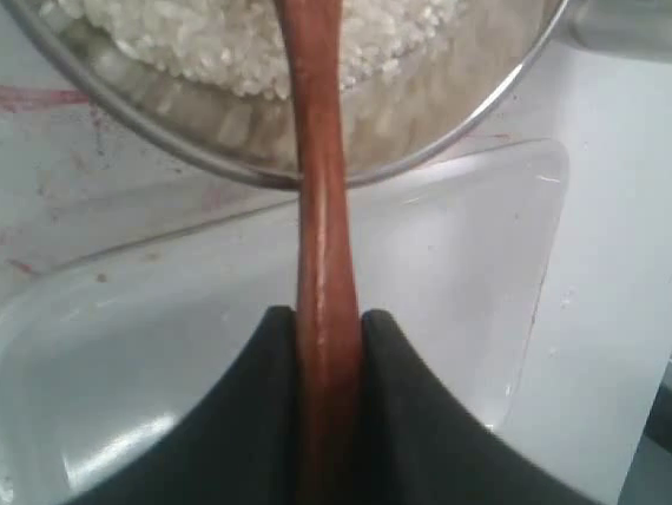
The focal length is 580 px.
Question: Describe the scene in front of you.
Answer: A reddish-brown wooden utensil is held between your dark gripper fingers and reaches over a metal bowl of white rice. A clear plastic tray lies beside the bowl on a white surface with some reddish marks. Part of another metal object shows in the upper right corner.

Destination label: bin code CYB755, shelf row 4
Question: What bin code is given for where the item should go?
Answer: CYB755

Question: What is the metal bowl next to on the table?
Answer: The metal bowl is next to a clear plastic tray.

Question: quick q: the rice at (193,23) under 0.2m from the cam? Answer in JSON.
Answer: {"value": true}

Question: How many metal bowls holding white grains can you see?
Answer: You can see one metal bowl holding white grains.

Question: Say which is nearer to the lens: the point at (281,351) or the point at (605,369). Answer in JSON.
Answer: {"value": "point at (281,351)"}

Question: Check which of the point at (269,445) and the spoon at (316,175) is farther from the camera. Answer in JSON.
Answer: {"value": "spoon at (316,175)"}

